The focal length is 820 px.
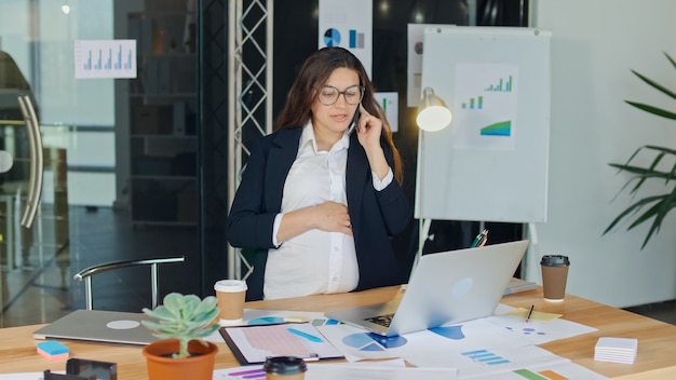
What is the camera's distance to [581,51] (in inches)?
185

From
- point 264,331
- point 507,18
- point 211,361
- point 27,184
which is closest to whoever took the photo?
point 211,361

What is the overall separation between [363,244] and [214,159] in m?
1.71

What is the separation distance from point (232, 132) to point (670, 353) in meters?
2.54

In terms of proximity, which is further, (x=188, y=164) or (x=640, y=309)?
(x=640, y=309)

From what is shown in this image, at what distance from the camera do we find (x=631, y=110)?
4898 mm

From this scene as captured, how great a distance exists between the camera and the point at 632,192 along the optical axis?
4.93 m

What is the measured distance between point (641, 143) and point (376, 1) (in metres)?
1.91

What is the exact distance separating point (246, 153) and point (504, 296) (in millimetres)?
2118

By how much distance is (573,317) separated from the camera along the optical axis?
2.06 metres

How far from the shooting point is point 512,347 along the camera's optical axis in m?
1.79

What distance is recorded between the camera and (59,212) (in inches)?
152

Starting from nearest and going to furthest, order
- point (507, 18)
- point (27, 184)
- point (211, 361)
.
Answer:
point (211, 361), point (27, 184), point (507, 18)

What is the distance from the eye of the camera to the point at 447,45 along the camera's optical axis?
4027 mm

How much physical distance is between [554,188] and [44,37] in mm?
2859

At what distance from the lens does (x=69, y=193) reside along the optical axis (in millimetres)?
3871

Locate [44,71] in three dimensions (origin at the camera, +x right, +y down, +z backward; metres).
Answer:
(-1.35, -0.54, -3.75)

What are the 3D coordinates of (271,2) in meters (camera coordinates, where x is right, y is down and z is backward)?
(-0.32, -0.91, -3.97)

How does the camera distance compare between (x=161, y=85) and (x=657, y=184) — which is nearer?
(x=161, y=85)

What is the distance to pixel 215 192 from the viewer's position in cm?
410

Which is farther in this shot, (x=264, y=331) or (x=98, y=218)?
(x=98, y=218)

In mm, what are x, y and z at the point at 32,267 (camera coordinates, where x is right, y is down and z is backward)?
(-1429, 362, -3822)

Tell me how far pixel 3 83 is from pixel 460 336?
270cm
